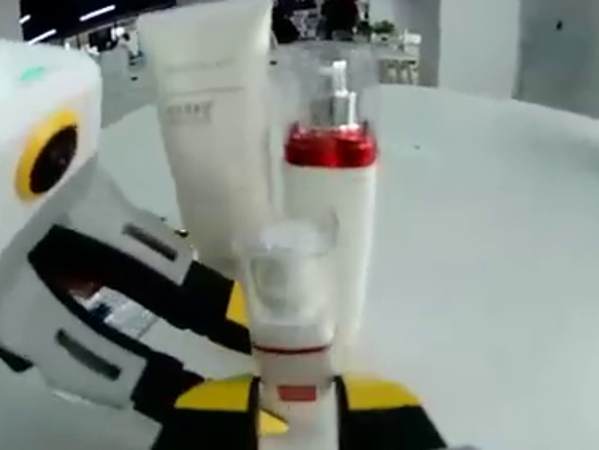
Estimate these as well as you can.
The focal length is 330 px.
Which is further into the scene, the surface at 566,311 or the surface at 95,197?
the surface at 566,311
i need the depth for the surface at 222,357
18.8 cm
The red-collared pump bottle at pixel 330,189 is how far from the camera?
12.9 cm
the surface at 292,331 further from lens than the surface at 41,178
yes
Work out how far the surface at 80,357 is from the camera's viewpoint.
8.7 cm
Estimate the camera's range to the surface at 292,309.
9.6 cm
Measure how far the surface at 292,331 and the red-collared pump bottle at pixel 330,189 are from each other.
5.7 cm
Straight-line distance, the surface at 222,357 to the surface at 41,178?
15.2 cm
